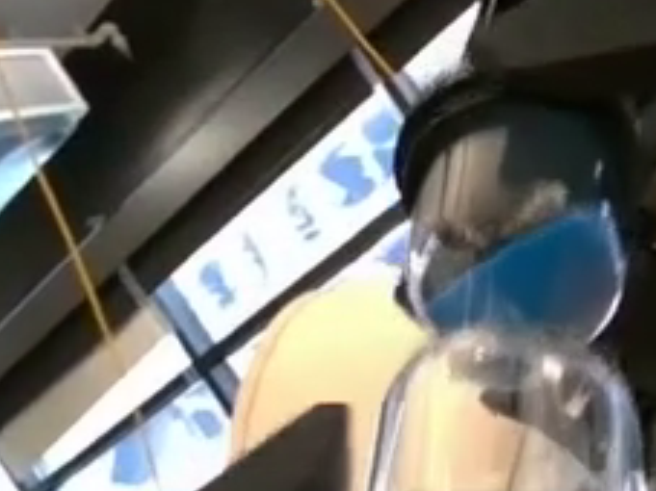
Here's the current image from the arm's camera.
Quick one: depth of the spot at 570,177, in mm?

148

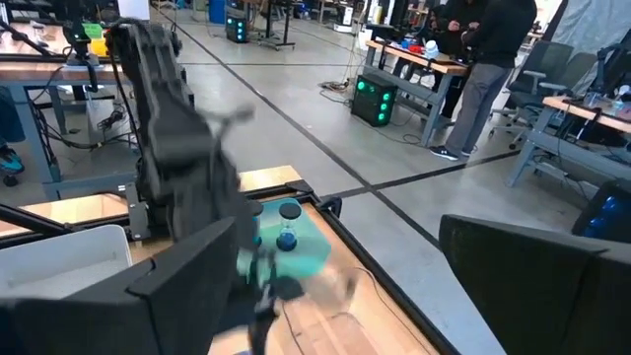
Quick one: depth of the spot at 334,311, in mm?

591

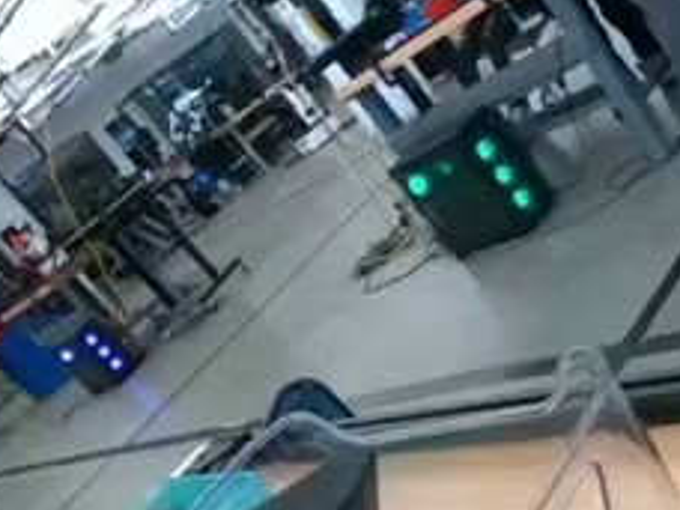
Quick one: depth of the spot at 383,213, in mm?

5507

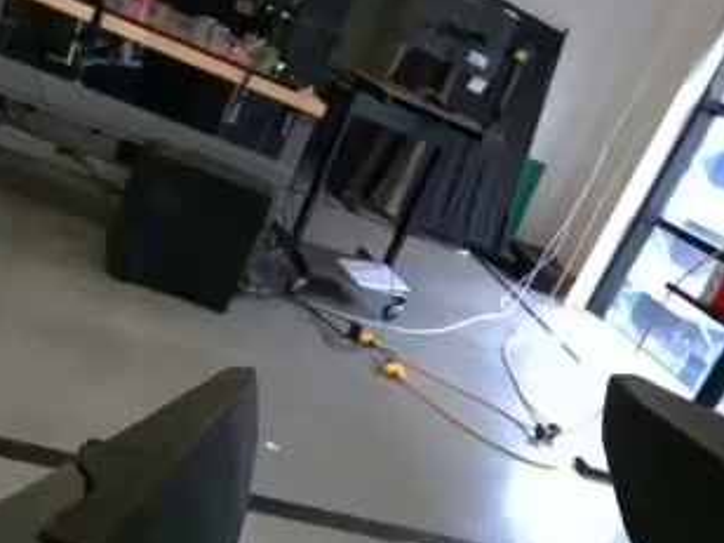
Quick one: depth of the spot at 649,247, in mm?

5065

